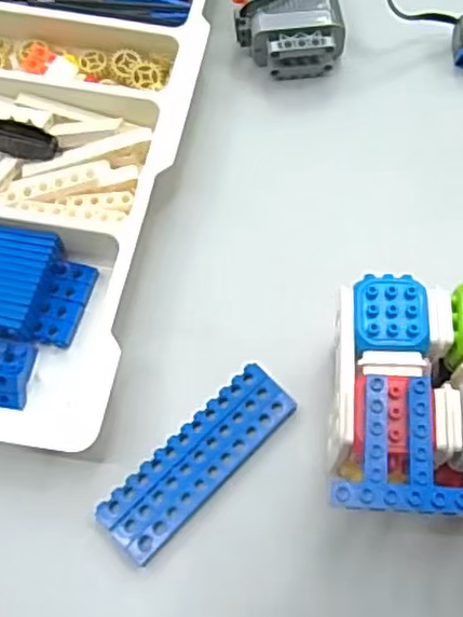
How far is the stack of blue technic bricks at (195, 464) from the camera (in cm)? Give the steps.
Edges: (275, 381), (113, 542)
Physical span ≈ 10.5 cm
Apparent span = sqrt((275 - 113)^2 + (542 - 381)^2) = 228 px
Focal length ≈ 690 px
Distance from the camera = focal length * physical span / apparent span = 690 * 10.5 / 228 = 31.8 cm
